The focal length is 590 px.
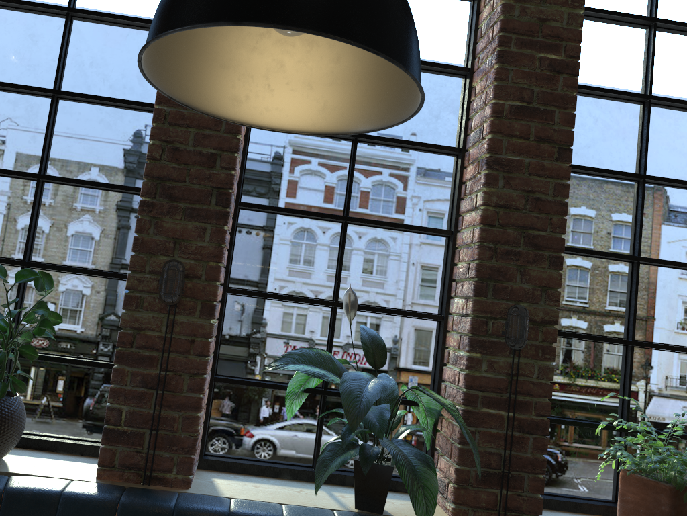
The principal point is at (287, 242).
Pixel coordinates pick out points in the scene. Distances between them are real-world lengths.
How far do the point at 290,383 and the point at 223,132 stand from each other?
0.96 m

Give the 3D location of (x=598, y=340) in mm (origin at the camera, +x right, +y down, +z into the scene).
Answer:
(1246, 390, 2369)

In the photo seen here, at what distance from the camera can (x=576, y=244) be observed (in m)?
2.44

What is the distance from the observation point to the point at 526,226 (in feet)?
6.99

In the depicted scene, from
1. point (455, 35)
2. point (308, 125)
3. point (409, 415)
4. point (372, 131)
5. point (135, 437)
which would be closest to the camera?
point (372, 131)

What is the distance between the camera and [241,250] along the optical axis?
7.72 feet

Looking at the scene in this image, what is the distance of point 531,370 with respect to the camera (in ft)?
6.83

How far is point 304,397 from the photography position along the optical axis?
2.30 metres

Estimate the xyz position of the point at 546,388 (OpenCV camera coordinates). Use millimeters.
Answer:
(912, 512, 2078)

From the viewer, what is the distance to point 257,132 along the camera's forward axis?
7.88 ft

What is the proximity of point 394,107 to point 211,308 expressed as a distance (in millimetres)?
1077

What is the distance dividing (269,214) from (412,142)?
0.65 metres

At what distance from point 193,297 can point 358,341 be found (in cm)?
71

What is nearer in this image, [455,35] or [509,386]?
[509,386]

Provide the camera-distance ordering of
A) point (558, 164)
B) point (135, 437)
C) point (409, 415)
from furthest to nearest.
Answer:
point (409, 415) → point (558, 164) → point (135, 437)

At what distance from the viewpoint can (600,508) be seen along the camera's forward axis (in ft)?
7.53

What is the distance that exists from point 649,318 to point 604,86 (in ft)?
3.23

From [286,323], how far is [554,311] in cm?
99

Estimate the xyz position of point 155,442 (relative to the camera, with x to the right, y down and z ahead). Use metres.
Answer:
(-0.44, 0.67, 1.97)

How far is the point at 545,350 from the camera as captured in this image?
6.86ft

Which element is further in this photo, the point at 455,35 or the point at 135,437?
the point at 455,35

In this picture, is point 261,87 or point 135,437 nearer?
point 261,87

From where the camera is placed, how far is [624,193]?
8.11ft
